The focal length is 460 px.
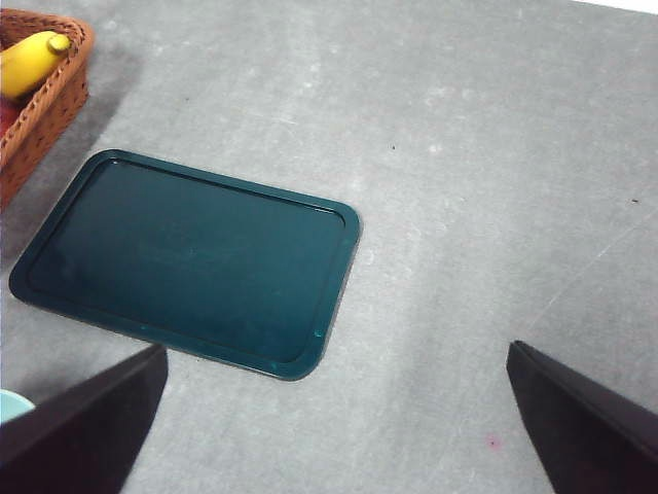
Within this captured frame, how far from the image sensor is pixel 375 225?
1.373ft

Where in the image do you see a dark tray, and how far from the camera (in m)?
(195, 258), 0.399 m

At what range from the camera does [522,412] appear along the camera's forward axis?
0.11 m

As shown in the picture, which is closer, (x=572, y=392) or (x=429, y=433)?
(x=572, y=392)

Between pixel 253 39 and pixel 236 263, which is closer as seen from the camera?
pixel 236 263

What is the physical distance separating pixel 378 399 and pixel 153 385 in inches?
10.01

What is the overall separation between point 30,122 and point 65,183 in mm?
63

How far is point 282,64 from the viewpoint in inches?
20.65

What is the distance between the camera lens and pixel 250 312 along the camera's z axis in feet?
1.23

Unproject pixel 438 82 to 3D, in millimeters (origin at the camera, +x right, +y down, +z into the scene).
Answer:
(111, -178, 509)

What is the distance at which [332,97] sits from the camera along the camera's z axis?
1.637 ft

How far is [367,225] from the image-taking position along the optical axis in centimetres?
41.9

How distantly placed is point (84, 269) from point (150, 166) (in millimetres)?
115

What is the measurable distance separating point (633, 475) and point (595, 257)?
0.37 m

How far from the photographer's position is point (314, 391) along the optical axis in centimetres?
34.7

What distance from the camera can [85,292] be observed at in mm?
383

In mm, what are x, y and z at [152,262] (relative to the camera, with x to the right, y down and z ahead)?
(-157, 15, 397)

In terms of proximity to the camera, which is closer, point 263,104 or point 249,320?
point 249,320
